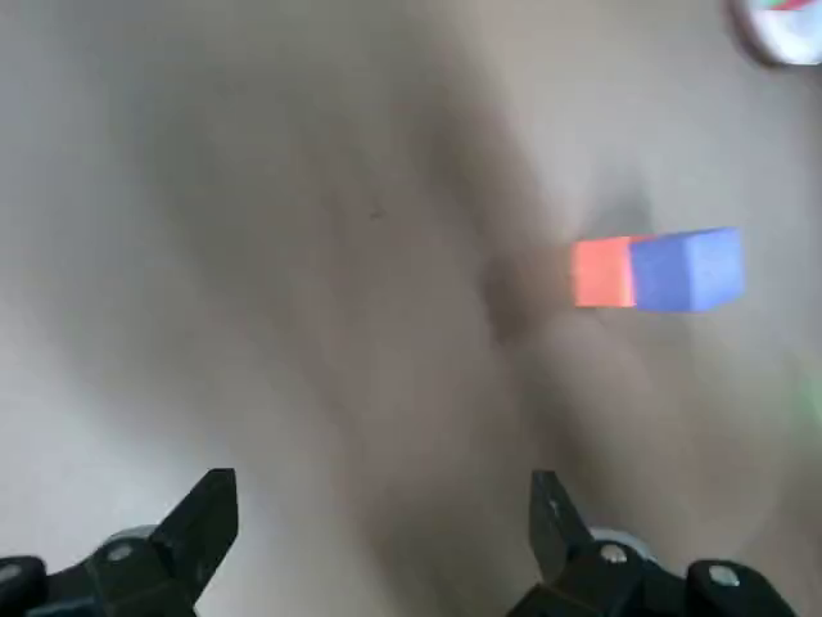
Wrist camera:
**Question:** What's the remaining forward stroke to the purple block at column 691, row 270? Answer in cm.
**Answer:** Looks like 24.2 cm.

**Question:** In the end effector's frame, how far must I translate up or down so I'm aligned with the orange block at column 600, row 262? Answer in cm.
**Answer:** For the arm to point straight at the orange block at column 600, row 262, its up/down shift in the gripper's own frame is 6.0 cm up.

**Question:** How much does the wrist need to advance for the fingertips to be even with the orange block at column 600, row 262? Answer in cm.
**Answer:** About 31.6 cm.

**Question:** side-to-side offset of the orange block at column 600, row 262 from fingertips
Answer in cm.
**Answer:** Roughly 17.6 cm right for the orange block at column 600, row 262.

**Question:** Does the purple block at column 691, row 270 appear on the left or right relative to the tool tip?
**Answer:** Right.

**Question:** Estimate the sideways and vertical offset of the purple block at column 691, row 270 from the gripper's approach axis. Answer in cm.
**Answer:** The in-plane displacement from the gripper axis to the purple block at column 691, row 270 amounts to 22.1 cm right and 5.6 cm up.

